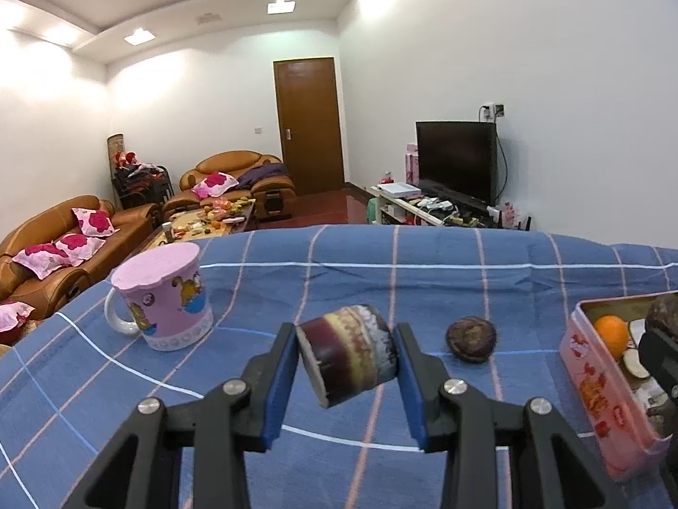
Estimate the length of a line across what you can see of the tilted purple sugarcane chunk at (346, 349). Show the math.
Real size ≈ 3.0 cm
Endpoints: (332, 312), (363, 391)
Size in pixels = √((363 − 332)² + (391 − 312)²) = 85 px
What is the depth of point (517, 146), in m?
1.259
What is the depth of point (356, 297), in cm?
28.7
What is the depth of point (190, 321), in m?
0.254
